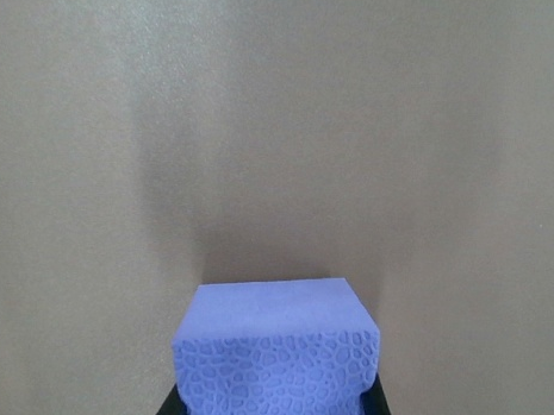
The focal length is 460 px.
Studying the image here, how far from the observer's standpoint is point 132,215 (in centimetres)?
18.8

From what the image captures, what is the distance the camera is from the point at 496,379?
0.662 ft

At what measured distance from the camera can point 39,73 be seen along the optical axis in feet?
0.596

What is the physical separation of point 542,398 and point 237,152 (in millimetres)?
180

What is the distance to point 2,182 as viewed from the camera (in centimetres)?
18.5

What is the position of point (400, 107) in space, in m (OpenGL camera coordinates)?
(0.051, 0.041, -0.187)

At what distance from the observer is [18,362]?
18.9 cm

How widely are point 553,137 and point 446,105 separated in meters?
0.050

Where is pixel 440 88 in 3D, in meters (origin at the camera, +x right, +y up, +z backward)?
(0.067, 0.049, -0.186)

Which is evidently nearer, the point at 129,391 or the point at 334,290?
the point at 334,290

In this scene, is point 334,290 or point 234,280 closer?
point 334,290

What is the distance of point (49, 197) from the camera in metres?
0.186

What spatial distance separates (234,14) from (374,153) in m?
0.077

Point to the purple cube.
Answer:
(273,396)

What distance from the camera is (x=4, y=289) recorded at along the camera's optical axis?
188 mm

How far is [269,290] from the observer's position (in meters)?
0.173

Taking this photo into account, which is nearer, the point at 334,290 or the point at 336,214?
the point at 334,290

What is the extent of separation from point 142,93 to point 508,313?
18.1cm
